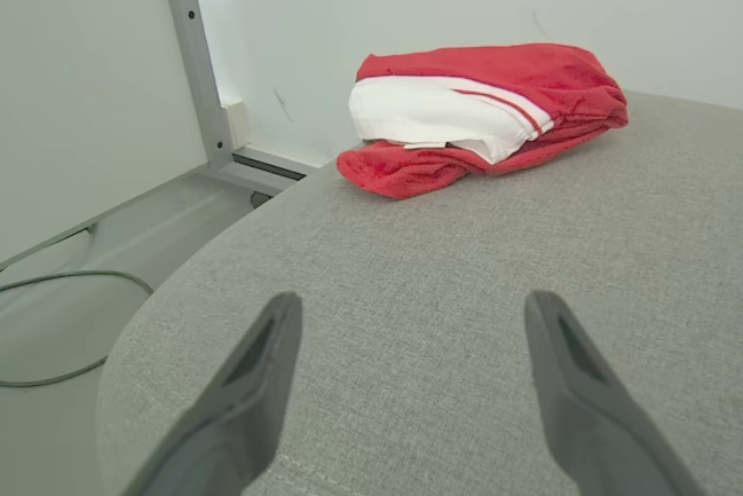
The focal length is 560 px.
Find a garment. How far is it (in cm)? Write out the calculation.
Position in the image: (499, 104)
Endpoints: (359, 129), (625, 104)
Size in pixels = √((625 − 359)² + (129 − 104)²) = 267 px
True size ≈ 18.4 cm
Depth = focal length × true size ÷ size in pixels = 560 × 18.4 ÷ 267 = 38.6 cm
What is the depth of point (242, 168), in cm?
102.6
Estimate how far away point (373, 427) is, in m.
0.243
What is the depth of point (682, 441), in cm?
22.2
